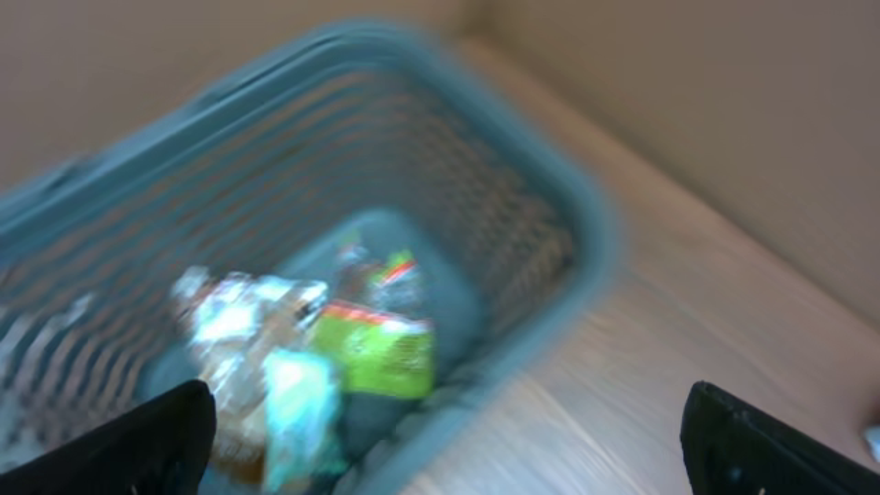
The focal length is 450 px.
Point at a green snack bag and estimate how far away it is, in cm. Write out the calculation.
Position in the image: (377, 343)
Edges: (312, 342), (432, 357)
Size in the image = sqrt((432 - 312)^2 + (357 - 342)^2) = 121 px
True size ≈ 13.5 cm
Distance = focal length * true size / size in the image = 450 * 13.5 / 121 = 50.2 cm
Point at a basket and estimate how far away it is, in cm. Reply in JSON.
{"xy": [349, 136], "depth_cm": 44.0}
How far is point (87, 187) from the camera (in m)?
0.303
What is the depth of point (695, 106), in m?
0.594
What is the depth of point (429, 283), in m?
0.545
